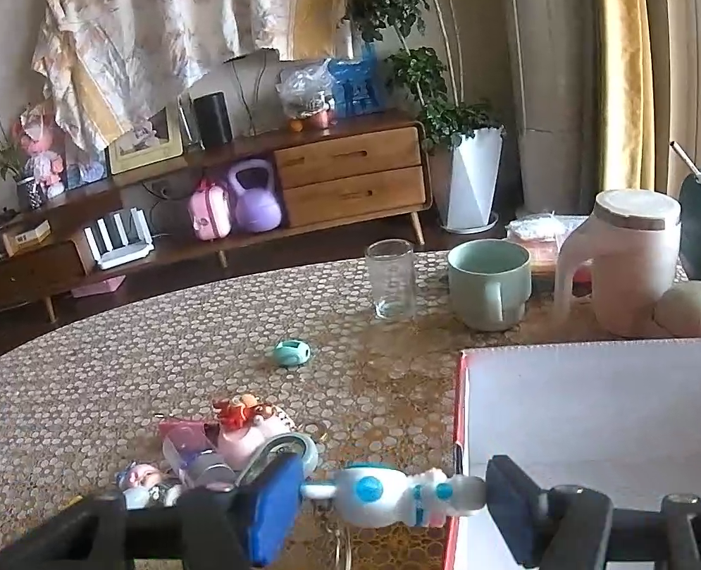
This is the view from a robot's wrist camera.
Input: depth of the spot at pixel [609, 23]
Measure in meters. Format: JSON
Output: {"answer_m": 1.35}
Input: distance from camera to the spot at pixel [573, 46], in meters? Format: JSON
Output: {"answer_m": 1.54}
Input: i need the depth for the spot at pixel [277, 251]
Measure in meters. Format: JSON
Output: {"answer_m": 2.03}
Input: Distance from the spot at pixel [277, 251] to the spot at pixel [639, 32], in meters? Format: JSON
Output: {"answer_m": 1.52}
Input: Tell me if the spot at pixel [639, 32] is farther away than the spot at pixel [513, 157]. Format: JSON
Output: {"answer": false}
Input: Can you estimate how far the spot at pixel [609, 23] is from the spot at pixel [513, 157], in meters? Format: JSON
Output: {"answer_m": 0.73}
